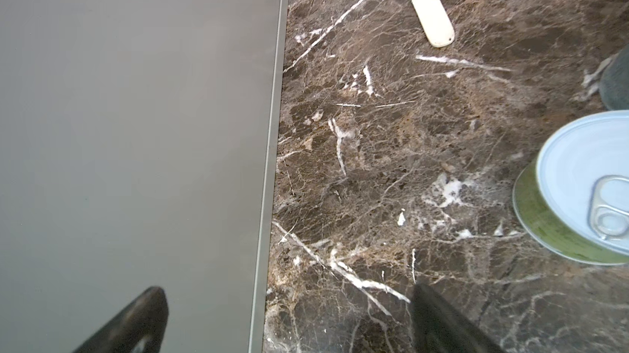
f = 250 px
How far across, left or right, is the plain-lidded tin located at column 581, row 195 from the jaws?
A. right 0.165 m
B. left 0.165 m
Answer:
A
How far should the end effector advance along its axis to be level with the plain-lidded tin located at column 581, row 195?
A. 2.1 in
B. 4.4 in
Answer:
A
